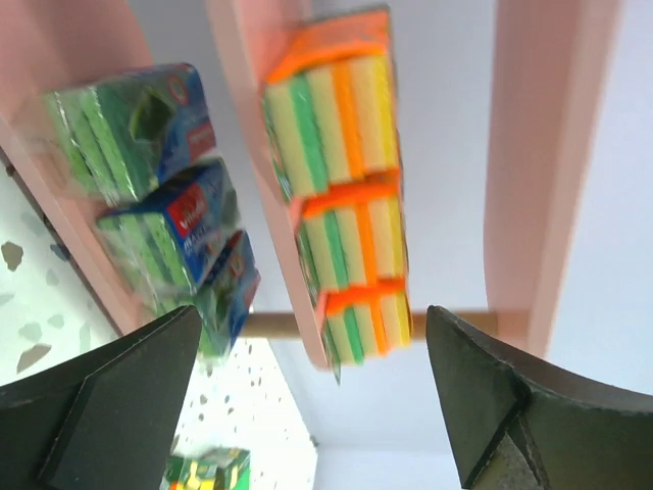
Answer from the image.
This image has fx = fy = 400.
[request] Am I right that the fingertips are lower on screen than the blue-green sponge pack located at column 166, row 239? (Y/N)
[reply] Y.
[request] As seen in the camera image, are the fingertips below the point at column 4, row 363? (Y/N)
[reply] N.
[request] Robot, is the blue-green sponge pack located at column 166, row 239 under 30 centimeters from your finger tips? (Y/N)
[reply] Y.
